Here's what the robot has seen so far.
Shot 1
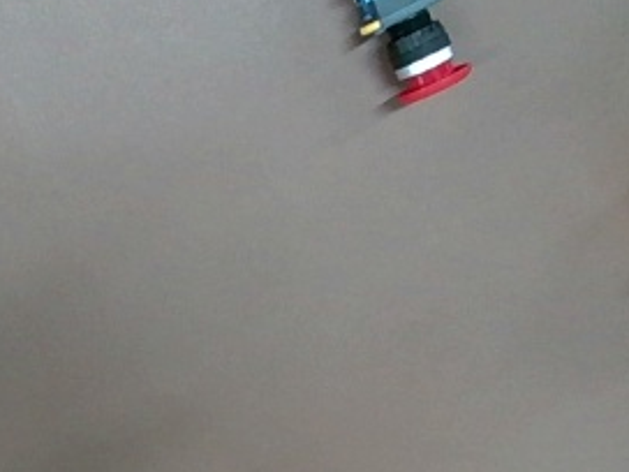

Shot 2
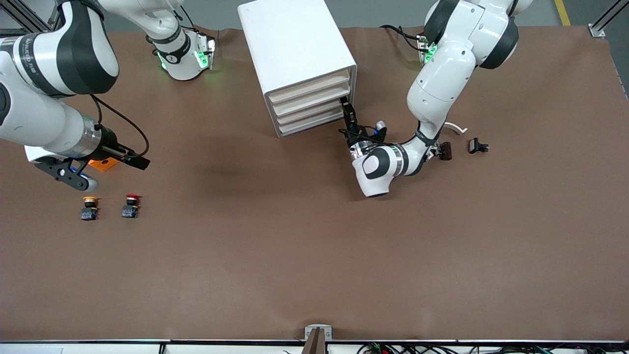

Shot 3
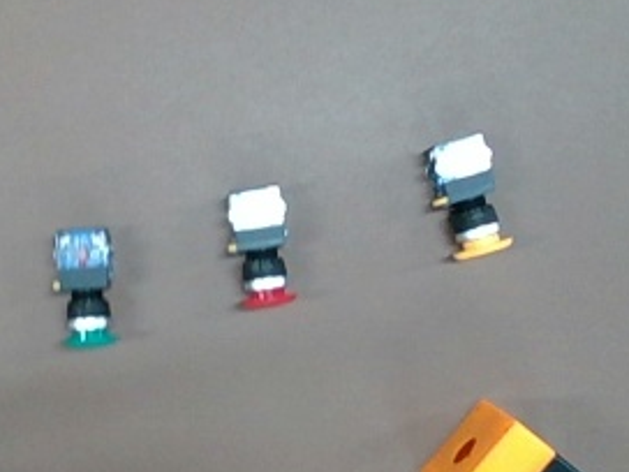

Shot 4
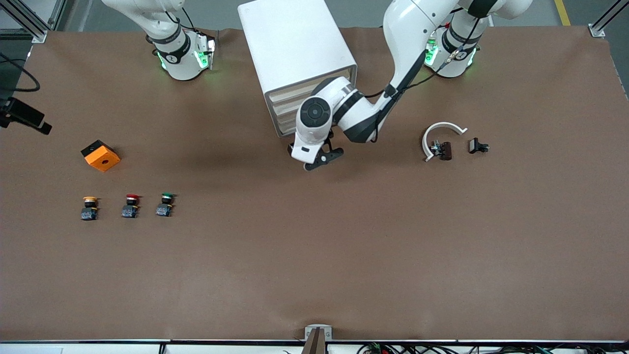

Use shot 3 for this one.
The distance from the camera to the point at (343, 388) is 619 mm.
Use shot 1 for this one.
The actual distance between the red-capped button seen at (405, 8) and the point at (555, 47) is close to 95 mm.
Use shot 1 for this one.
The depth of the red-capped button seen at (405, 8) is 433 mm.
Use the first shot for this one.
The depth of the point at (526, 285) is 506 mm.
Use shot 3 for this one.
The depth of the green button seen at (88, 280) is 572 mm.
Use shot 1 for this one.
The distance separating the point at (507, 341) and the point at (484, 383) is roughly 27 mm.
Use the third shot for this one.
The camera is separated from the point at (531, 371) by 633 mm.
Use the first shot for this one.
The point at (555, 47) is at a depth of 484 mm.
